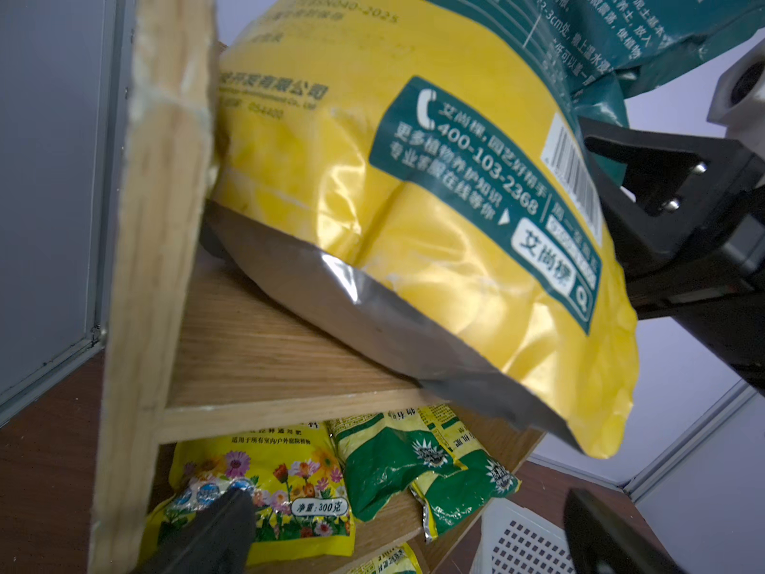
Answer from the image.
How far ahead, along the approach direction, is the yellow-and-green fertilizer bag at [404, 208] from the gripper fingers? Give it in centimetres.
The yellow-and-green fertilizer bag at [404, 208] is 1.3 centimetres ahead.

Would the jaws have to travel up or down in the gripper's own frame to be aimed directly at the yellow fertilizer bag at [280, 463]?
In the end effector's frame, the vertical direction toward the yellow fertilizer bag at [280, 463] is down.

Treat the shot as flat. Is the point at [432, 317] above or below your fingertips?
The point at [432, 317] appears above the fingertips in the shot.

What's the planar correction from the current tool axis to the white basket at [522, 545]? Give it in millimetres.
The sideways and vertical offset from the gripper's axis to the white basket at [522, 545] is 145 millimetres right and 331 millimetres down.

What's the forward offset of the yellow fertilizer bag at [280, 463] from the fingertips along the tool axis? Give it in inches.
The yellow fertilizer bag at [280, 463]: 3.2 inches.

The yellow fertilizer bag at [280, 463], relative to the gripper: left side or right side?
Left, as far as I can tell.

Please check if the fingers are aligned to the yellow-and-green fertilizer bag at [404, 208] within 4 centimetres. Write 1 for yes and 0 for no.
0

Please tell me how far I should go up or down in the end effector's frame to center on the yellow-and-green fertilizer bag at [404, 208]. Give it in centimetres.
The TCP, moving up or down in the gripper frame to center on the yellow-and-green fertilizer bag at [404, 208], needs to go 7.3 centimetres up.

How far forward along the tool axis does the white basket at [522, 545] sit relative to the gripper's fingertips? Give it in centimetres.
15.9 centimetres forward.

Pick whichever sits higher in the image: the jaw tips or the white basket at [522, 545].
In the image, the jaw tips appear higher than the white basket at [522, 545].

